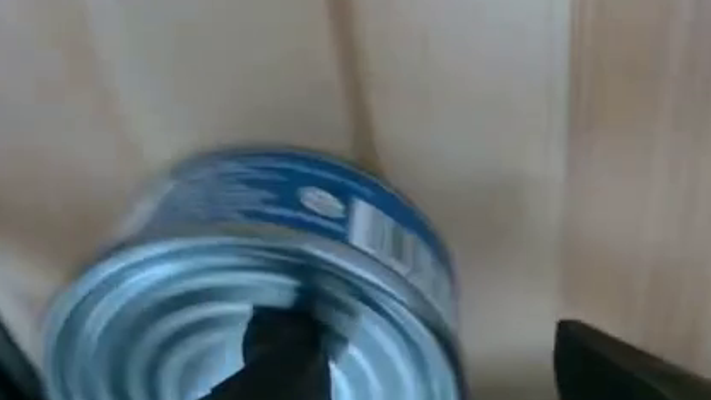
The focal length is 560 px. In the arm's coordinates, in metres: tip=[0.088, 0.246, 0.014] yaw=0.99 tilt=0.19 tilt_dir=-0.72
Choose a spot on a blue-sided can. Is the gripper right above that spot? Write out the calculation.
Blue-sided can: pixel (265, 224)
Spot straight below the gripper: (451, 345)
Error right in the image ≈ -0.032 m
Error up in the image ≈ 0.028 m
Image right, in the arm's axes = (cos(yaw), sin(yaw)) = (cos(0.99), sin(0.99)) = (0.549, 0.836)
Image up, in the arm's axes = (-sin(yaw), cos(yaw)) = (-0.836, 0.549)
Move = error right × image right + error up × image up = -0.032 × (0.549, 0.836) + 0.028 × (-0.836, 0.549) = (-0.041, -0.011) m
New position = tip + move = (0.088, 0.246) + (-0.041, -0.011) = (0.047, 0.235) m
Length of the move = √((-0.041)² + (-0.011)²) = 0.042 m
Lined up (within 0.02 m)? 0.042 ≥ 0.02, so no
